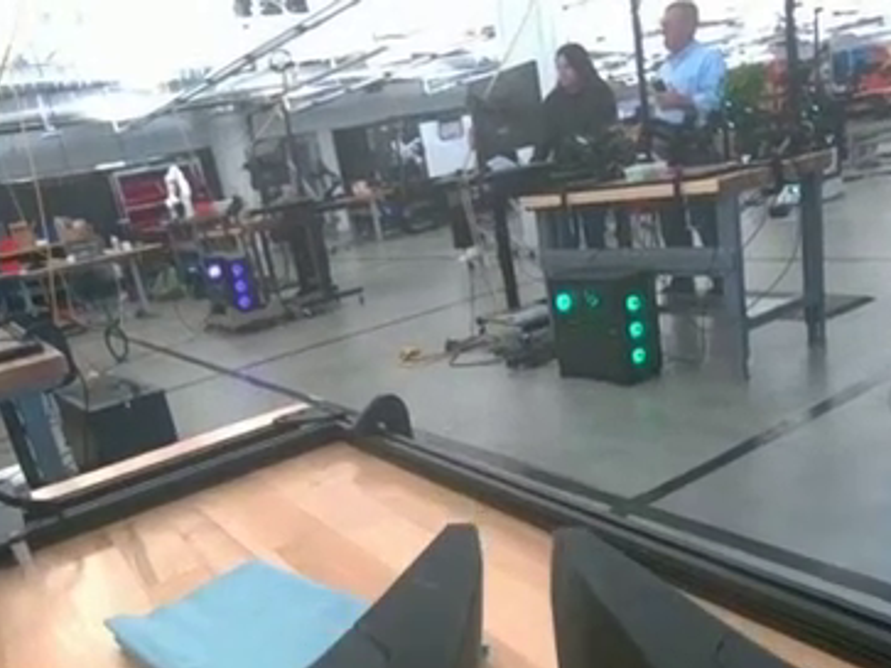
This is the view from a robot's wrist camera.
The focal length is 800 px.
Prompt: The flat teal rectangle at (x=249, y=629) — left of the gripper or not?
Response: Yes.

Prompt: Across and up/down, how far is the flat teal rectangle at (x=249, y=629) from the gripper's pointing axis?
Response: 0.129 m left, then 0.219 m down.

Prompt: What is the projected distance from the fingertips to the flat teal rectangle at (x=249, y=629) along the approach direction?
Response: 0.309 m.

